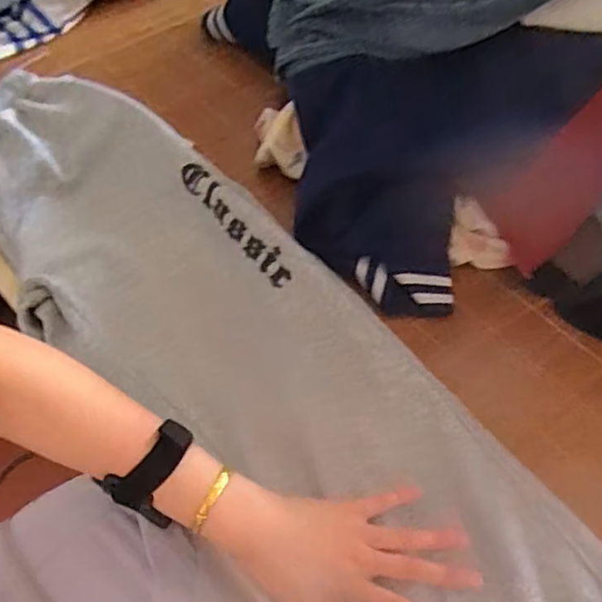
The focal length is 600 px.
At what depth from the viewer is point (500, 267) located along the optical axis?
627 millimetres

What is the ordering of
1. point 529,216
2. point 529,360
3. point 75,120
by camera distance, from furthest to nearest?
point 75,120 → point 529,216 → point 529,360

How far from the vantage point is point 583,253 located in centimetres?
57.6

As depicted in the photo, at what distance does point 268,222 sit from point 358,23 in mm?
199

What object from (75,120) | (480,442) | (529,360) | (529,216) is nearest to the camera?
(480,442)

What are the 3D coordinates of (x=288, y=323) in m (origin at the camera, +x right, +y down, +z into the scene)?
(-0.011, 0.027, 0.564)

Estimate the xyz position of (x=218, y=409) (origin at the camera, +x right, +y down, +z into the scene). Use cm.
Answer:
(-7.1, 9.7, 50.4)

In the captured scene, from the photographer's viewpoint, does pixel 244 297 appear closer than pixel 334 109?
Yes

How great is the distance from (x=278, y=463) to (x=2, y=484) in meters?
0.249

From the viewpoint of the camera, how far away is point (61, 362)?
40.2 centimetres

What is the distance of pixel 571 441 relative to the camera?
499 mm

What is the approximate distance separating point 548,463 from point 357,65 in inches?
16.26

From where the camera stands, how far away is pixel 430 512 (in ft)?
1.457

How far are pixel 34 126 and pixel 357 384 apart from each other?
467 millimetres

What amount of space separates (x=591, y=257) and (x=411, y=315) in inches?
6.83

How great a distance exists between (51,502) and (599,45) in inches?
23.50

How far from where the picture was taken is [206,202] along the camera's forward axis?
634 mm

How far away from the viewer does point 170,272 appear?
61.1 centimetres

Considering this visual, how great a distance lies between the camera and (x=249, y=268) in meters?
0.607

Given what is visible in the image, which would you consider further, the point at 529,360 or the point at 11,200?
the point at 11,200

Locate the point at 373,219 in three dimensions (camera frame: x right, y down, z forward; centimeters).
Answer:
(7.0, -7.0, 60.0)

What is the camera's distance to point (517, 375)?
0.544m

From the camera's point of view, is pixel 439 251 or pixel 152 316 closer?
pixel 152 316
